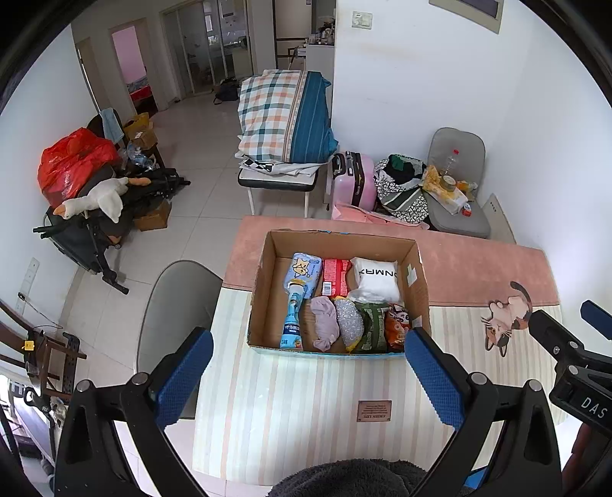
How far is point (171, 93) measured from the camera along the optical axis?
3128 millimetres

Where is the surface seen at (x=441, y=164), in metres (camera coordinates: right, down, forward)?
(0.803, -0.565, 1.148)

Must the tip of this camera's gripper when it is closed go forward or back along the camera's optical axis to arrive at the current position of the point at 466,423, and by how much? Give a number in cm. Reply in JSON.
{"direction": "back", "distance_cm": 8.4}

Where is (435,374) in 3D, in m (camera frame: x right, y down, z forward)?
(0.054, 0.049, 0.080)

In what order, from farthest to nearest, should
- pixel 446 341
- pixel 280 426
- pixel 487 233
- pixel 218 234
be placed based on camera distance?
pixel 218 234
pixel 487 233
pixel 446 341
pixel 280 426

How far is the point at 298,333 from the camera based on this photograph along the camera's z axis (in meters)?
0.44

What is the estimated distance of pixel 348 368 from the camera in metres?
0.47

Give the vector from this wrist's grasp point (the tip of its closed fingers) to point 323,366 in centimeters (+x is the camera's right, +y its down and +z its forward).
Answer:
(3.8, 20.1, 34.6)

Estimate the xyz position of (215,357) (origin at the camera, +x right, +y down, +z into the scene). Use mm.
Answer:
(-212, 227, 481)

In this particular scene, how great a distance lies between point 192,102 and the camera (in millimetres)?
3160

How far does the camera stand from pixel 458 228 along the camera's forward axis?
3.516 feet

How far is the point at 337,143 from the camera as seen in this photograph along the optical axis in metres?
1.22

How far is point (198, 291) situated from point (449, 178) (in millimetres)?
1321

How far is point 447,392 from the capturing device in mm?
68

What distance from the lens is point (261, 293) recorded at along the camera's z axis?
19.44 inches

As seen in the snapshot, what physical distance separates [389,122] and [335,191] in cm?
52.5

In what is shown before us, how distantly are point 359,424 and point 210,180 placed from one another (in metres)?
2.11

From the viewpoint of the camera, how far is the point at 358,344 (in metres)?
0.47

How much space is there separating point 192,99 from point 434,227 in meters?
4.58

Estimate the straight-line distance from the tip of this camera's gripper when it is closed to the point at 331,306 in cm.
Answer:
37.3

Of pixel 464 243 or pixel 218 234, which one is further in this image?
pixel 218 234

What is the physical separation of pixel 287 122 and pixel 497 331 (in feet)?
4.25

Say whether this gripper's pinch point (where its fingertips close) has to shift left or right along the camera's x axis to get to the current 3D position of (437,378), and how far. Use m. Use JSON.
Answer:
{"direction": "right", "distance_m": 0.055}

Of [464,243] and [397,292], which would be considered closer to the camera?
[397,292]

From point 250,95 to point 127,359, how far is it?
72.15 inches

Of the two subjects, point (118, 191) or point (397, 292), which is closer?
point (397, 292)

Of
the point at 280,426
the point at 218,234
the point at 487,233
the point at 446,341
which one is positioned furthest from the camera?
the point at 218,234
